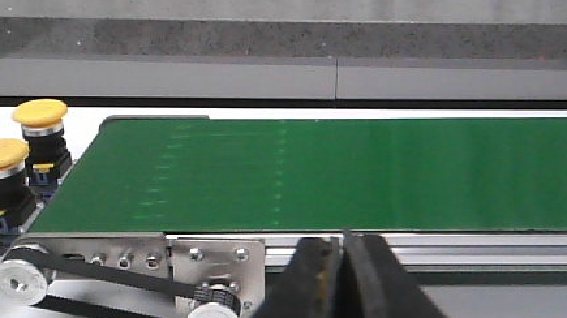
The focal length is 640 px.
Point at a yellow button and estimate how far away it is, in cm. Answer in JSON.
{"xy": [37, 114], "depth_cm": 47.4}
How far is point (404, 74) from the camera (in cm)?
66.4
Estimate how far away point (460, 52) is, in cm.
64.5
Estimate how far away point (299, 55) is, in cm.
64.7
